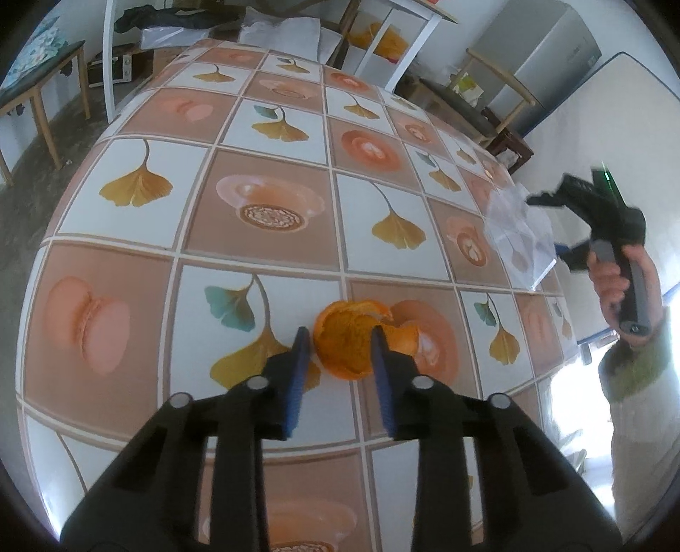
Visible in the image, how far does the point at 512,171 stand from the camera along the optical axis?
1313mm

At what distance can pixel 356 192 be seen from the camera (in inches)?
7.97

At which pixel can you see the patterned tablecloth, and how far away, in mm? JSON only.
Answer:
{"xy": [276, 178], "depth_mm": 176}

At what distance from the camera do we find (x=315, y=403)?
11.6 cm

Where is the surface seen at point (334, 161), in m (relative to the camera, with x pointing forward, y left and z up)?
(0.212, 0.006, 0.094)

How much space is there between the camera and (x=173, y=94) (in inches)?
6.96

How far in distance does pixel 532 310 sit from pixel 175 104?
16.94 inches

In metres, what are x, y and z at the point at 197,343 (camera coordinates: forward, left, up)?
(0.106, 0.067, -0.034)

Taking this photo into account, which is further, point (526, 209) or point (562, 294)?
point (562, 294)

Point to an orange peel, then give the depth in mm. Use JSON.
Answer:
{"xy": [345, 345], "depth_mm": 113}

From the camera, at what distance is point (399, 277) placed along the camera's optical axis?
0.177m

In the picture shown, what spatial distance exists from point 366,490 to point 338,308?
0.100 meters

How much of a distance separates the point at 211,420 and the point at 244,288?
0.257 feet

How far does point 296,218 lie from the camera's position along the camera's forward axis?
166 millimetres

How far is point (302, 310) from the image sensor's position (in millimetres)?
138

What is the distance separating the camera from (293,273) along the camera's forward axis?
14.6 cm

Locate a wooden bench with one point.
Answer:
(38, 98)

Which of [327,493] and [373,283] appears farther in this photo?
[373,283]

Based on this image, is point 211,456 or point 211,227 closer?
point 211,456

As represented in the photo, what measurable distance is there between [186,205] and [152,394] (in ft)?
0.355
